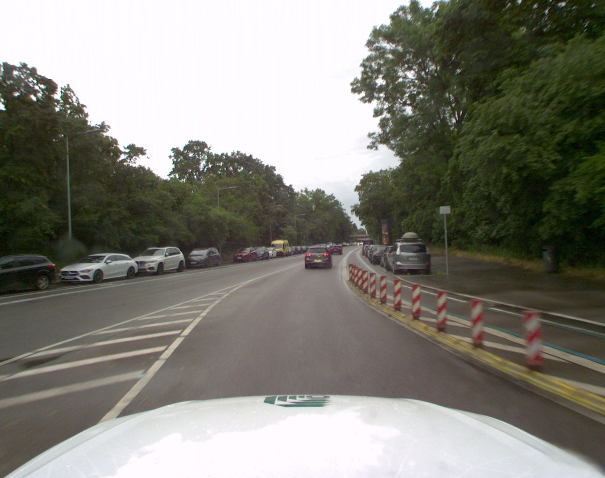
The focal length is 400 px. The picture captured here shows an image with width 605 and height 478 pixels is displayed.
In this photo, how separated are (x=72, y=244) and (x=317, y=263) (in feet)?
57.2

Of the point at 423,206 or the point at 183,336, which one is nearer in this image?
the point at 183,336

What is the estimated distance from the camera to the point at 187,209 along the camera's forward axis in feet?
123

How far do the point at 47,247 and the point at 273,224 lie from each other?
48125 mm

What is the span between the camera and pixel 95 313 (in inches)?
373

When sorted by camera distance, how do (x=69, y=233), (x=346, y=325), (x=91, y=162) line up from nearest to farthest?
(x=346, y=325), (x=69, y=233), (x=91, y=162)

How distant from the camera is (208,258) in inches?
1280

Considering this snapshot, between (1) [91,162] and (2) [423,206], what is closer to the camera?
(1) [91,162]

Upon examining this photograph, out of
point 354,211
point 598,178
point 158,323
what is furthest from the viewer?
point 354,211

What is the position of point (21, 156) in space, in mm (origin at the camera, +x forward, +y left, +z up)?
(21184, 15052, 4319)

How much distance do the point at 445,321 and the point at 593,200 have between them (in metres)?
8.18

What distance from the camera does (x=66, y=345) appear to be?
245 inches

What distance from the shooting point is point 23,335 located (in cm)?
717

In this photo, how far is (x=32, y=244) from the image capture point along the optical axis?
21.1 meters

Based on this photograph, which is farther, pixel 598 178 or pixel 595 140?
pixel 595 140

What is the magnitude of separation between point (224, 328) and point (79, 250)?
83.4ft

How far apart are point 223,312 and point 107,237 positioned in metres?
22.5

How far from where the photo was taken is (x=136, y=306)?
10.6 metres

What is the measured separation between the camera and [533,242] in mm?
18325

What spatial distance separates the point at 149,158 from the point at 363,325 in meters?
28.9

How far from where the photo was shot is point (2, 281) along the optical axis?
14256 mm

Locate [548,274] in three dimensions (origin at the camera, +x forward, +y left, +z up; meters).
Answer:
(14.58, -8.69, -1.25)

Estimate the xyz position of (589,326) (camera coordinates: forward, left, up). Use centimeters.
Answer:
(699, -485, -147)
